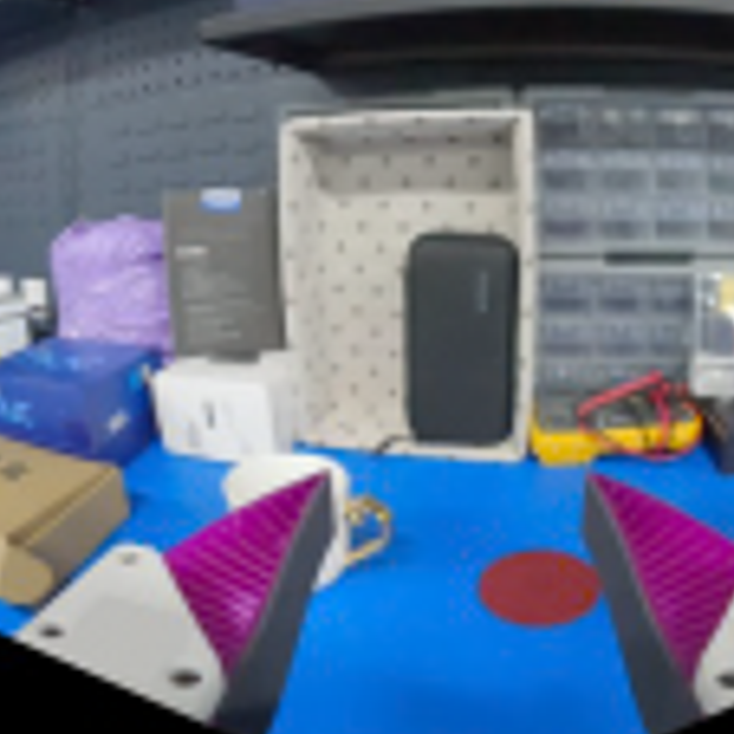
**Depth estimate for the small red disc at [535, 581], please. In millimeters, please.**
It's about 386 mm away.

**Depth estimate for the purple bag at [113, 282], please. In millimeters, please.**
It's about 675 mm away.

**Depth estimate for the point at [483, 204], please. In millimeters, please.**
It's about 570 mm away.

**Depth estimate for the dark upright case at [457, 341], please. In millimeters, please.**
It's about 548 mm away.

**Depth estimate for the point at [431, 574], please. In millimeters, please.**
It's about 412 mm away.

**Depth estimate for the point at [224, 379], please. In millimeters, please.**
It's about 591 mm away.

